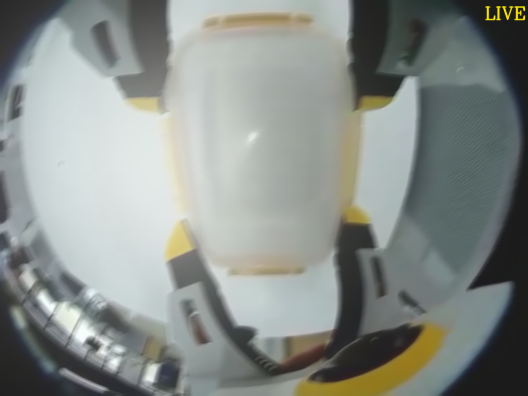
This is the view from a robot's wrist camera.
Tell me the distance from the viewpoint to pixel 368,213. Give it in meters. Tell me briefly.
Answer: Close to 0.192m.
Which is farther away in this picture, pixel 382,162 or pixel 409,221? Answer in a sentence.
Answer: My answer is pixel 409,221.
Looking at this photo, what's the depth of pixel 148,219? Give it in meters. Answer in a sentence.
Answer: The depth is 0.200m.
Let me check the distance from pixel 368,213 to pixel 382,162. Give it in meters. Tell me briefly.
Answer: Somewhere around 0.067m.
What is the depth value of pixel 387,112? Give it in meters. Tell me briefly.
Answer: 0.142m or so.
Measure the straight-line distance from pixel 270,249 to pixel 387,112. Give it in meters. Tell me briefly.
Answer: Roughly 0.199m.
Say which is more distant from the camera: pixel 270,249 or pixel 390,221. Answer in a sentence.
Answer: That would be pixel 390,221.
